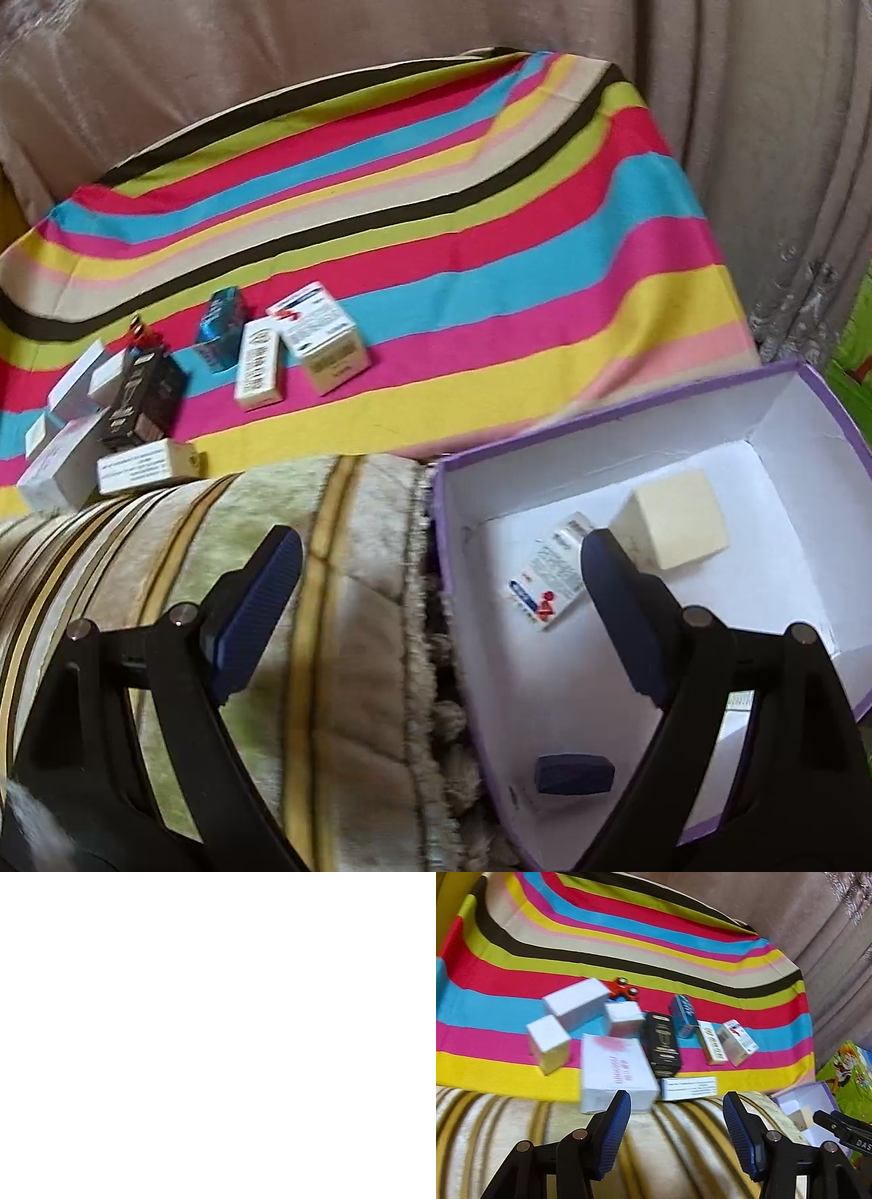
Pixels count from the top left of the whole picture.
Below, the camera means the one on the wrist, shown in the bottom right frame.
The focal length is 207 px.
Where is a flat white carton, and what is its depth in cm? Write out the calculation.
Pixel: (689, 1087)
Endpoints: (688, 1077), (689, 1099)
Size in pixels = sqrt((689 - 688)^2 + (1099 - 1077)^2) = 22 px
Physical size: about 2.5 cm
Distance from the camera = focal length * physical size / size in pixels = 207 * 2.5 / 22 = 23.5 cm
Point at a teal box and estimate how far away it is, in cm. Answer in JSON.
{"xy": [683, 1014], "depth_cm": 31.4}
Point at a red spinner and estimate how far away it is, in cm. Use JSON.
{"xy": [622, 987], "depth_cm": 28.6}
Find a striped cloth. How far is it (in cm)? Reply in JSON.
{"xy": [618, 919], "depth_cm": 50.9}
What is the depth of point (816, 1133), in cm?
46.6
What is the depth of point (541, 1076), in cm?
18.8
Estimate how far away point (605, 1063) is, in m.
0.18
